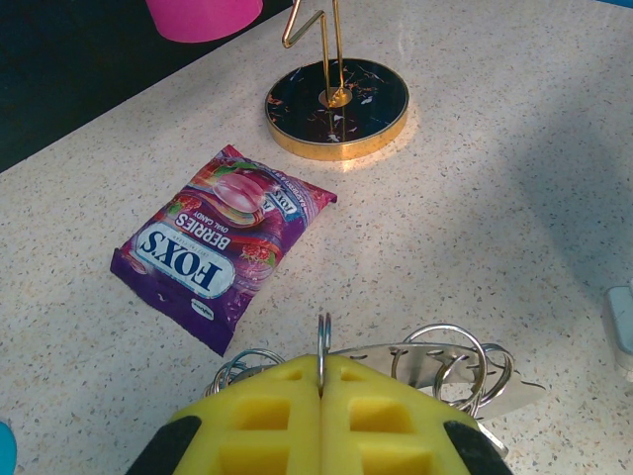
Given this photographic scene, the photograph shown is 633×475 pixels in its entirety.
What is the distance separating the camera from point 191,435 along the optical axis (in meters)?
0.060

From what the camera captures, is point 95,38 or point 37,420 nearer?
point 37,420

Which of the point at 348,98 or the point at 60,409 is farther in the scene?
the point at 348,98

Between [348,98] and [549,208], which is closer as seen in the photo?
[549,208]

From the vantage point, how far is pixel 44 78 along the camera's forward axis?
0.418 meters

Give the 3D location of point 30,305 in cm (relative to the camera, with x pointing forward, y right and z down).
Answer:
(32.6, -24.5, 5.9)

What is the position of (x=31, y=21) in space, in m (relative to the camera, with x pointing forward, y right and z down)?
(0.386, -0.289, -0.218)

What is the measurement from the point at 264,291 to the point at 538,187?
0.842 ft

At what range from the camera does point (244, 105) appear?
0.457 meters

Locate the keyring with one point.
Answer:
[323,339]

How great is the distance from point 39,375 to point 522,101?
20.18 inches

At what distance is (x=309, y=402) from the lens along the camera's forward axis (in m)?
0.069

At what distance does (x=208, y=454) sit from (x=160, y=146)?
42.7 centimetres

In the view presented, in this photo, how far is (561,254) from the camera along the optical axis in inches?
11.81

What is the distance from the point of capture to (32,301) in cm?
32.9

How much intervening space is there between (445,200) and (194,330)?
238mm

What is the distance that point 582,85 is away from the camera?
41.3 centimetres

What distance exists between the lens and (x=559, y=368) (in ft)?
0.827
